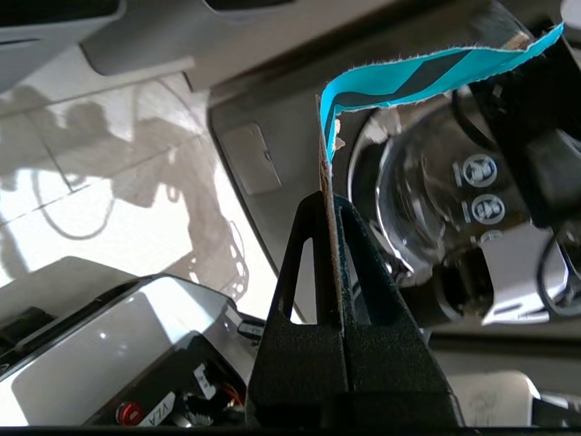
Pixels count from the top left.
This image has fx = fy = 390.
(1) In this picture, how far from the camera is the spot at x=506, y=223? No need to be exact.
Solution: 64cm
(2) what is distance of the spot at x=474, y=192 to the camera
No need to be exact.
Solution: 65cm
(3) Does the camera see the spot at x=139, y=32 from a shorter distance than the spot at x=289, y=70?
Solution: yes
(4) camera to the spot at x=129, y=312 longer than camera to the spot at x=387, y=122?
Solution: no
